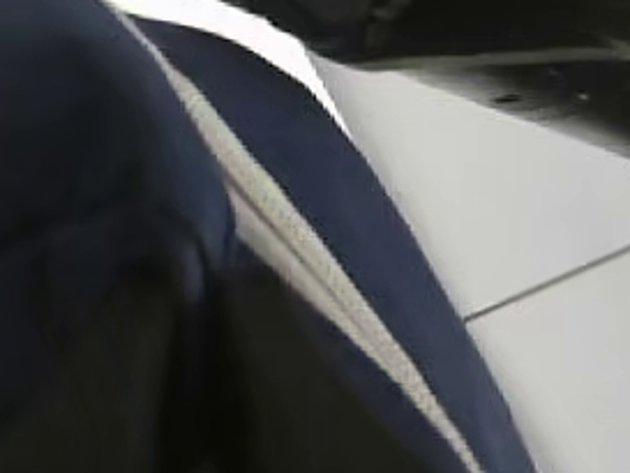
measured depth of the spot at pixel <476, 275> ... 32 inches
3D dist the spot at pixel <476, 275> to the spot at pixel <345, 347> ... 27 inches
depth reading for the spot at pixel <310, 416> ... 4 inches
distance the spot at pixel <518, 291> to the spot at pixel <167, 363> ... 28 inches
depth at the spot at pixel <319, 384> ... 4 inches
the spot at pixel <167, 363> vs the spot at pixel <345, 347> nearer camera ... the spot at pixel <167, 363>
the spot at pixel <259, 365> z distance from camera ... 4 inches
